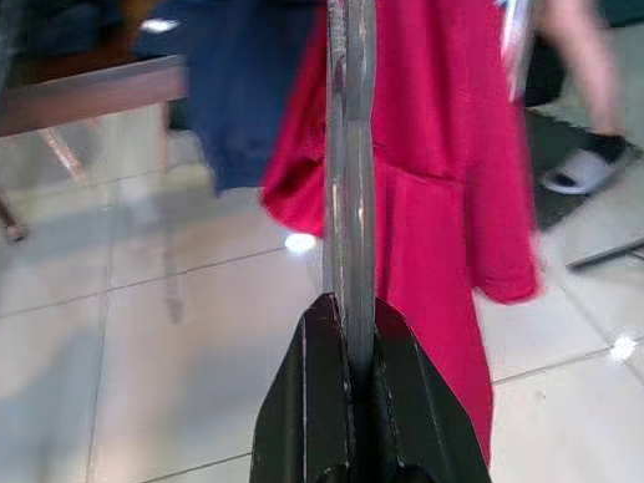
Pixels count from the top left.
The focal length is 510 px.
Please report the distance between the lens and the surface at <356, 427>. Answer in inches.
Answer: Close to 3.0 inches.
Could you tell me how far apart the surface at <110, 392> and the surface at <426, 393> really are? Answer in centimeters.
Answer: It comes to 112.5 centimeters.
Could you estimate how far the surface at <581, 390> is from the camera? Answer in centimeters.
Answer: 90.9 centimeters or so.
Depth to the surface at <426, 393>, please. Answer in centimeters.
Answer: Around 7.3 centimeters.
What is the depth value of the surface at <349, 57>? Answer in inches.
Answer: About 3.2 inches from the camera.
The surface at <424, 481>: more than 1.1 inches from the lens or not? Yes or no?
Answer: yes
